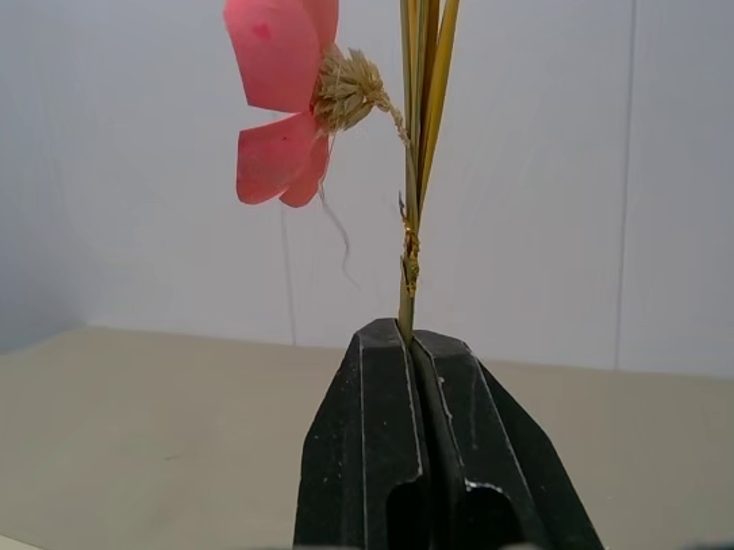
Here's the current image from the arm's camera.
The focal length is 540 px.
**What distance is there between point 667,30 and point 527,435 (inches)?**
about 23.3 in

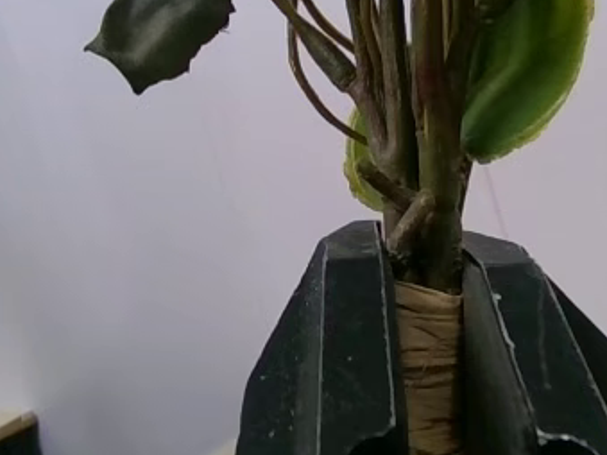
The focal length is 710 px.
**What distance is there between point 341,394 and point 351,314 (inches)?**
about 0.4 in

